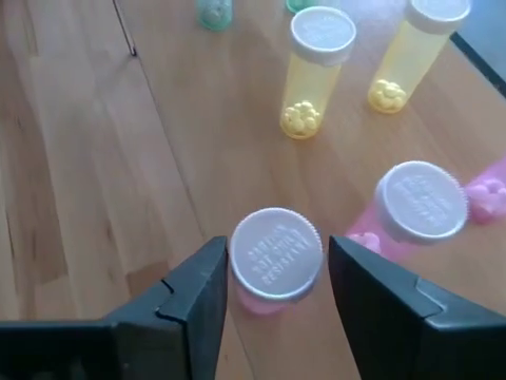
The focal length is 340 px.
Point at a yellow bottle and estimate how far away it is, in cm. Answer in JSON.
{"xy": [432, 16], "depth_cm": 14.2}
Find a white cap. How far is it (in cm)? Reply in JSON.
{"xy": [323, 26], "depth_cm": 13.3}
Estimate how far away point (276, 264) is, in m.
0.092
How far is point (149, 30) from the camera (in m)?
0.220
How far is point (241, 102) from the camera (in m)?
0.197
